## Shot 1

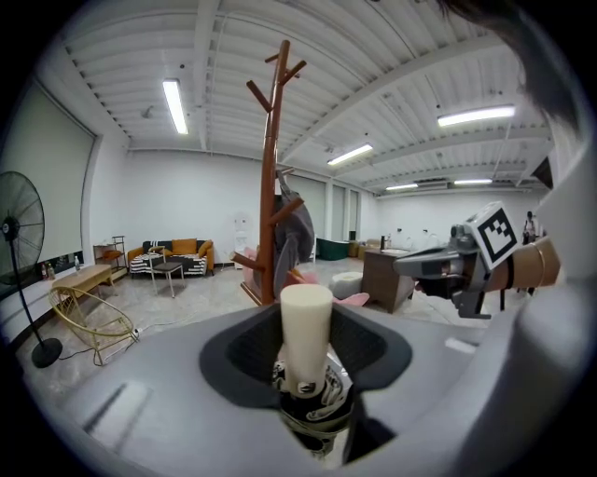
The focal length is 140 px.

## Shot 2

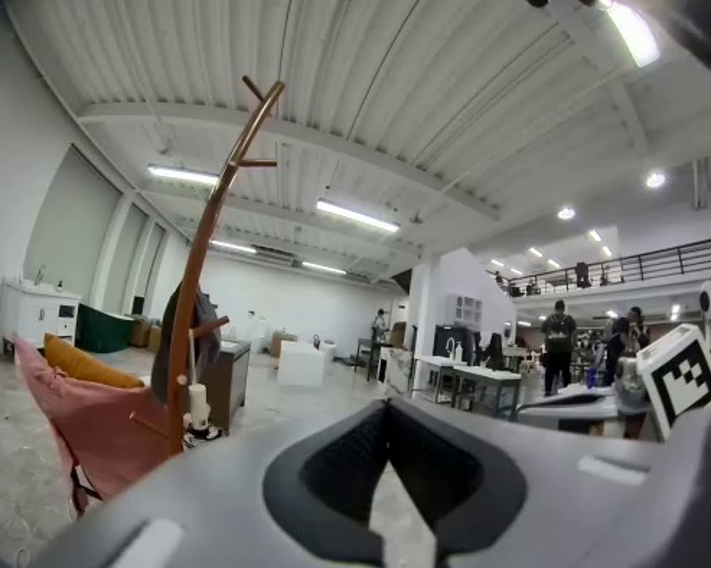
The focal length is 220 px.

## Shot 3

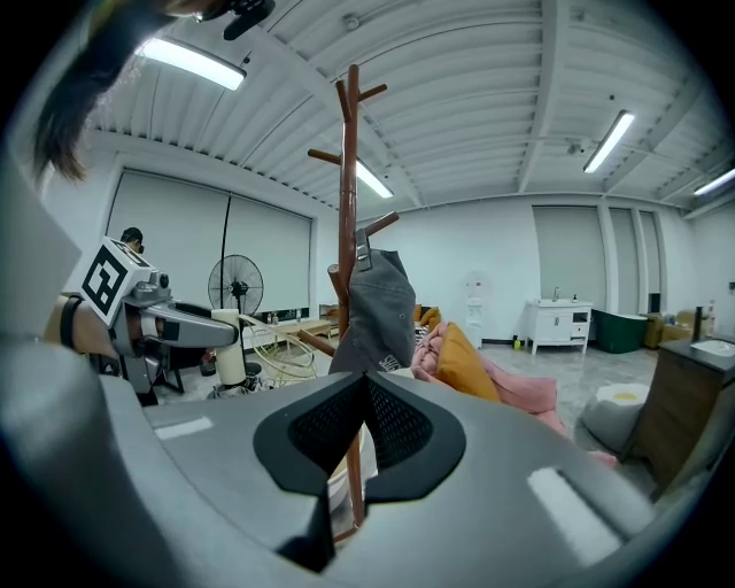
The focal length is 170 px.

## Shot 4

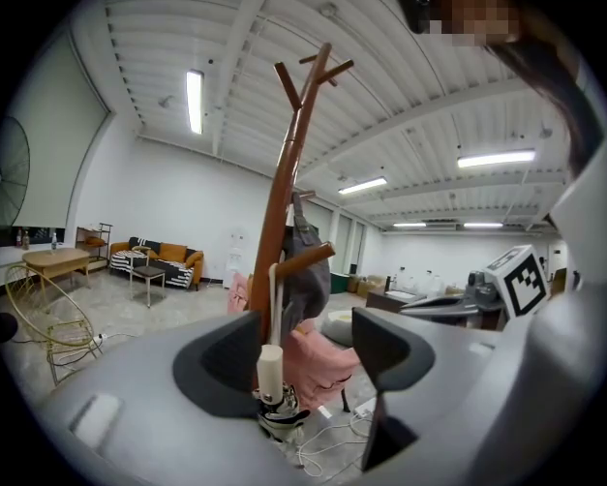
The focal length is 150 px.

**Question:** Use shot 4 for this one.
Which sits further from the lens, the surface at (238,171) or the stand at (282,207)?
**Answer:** surface at (238,171)

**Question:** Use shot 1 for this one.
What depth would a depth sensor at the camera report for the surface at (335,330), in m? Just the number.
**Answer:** 0.09

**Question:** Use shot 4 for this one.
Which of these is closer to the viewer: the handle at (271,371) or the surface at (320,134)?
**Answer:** handle at (271,371)

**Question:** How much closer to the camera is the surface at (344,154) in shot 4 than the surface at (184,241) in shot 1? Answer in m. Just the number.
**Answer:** 0.34

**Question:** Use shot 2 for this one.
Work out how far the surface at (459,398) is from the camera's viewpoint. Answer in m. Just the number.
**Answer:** 2.39

